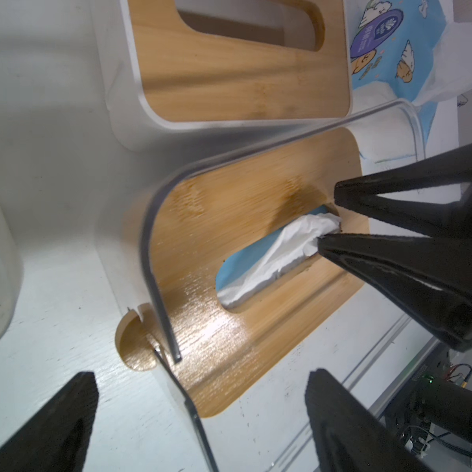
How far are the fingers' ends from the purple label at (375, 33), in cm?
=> 33.5 cm
